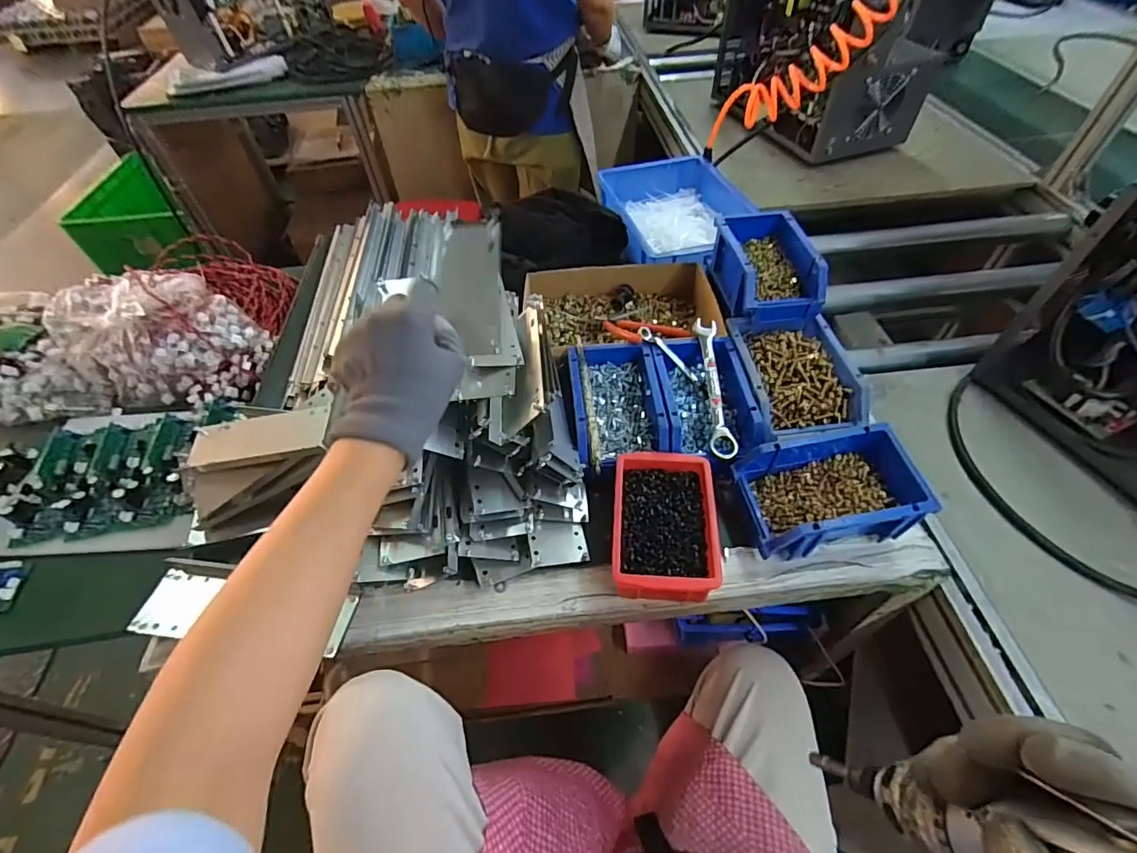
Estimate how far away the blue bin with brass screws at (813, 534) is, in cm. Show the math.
Endpoints: (743, 509), (919, 473)
True size ~ 18.5 cm
Size in the image = sqrt((919 - 743)**2 + (509 - 473)**2) = 180 px
Focal length ~ 510 px
Depth = focal length * true size / size in the image = 510 * 18.5 / 180 = 52.4 cm
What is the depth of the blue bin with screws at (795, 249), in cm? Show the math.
Endpoints: (712, 269), (828, 269)
True size ~ 15.3 cm
Size in the image = 828 - 712 = 116 px
Depth = focal length * true size / size in the image = 510 * 15.3 / 116 = 67.3 cm
